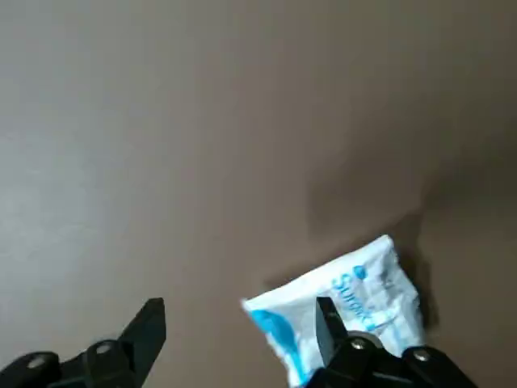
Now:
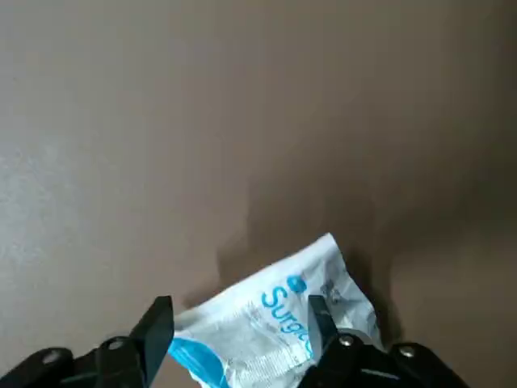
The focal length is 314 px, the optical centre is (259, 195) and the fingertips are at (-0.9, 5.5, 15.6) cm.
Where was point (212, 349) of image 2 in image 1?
[287, 320]
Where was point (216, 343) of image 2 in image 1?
[292, 316]
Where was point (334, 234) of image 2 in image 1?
[388, 233]
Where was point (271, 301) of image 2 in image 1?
[339, 284]
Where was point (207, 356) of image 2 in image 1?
[283, 326]
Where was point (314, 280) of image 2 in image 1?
[374, 269]
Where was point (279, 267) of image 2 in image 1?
[345, 259]
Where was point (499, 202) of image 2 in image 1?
out of view
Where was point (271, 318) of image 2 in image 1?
[338, 297]
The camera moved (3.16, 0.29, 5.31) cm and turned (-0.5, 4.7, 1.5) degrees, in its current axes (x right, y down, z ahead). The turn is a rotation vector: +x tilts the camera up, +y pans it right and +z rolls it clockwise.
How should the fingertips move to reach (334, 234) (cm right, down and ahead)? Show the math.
Same point in image 1: (388, 233)
Lens distortion: small
Without the rotation = (388, 233) rotated by (0.5, -4.7, -1.5) degrees = (360, 226)
Disparity in x = 360 - 334 = 26 px
Pixels from centre = 360 - 259 = 101 px
Depth = (focal length * move right - pixels from centre * move ahead) / disparity = (314 * 3.16 - 101 * 5.31) / 26 = (992.24 - 536.31) / 26 = 455.93 / 26 = 17.5 cm
Right of the camera = (x - centre x) * depth / focal length = (334 - 259) * 17.5 / 314 = 4.2 cm
Down from the camera = (y - centre y) * depth / focal length = (234 - 195) * 17.5 / 314 = 2.2 cm
Offset = (right, down, depth) - fingertips = (4.2, 2.2, 17.5) - (-0.9, 5.5, 15.6) = (5.1, -3.3, 1.9) cm
Between the fingers? no
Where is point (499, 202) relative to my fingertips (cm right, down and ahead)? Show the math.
Same point in image 1: out of view, so can't triangulate
Depth ~ 16.3 cm
Right of the camera = (x - centre x) * depth / focal length = (499 - 259) * 16.3 / 314 = 12.5 cm
Down from the camera = (y - centre y) * depth / focal length = (202 - 195) * 16.3 / 314 = 0.4 cm
Offset = (right, down, depth) - fingertips = (12.5, 0.4, 16.3) - (-0.9, 5.5, 15.6) = (13.4, -5.1, 0.7) cm
Between the fingers? no
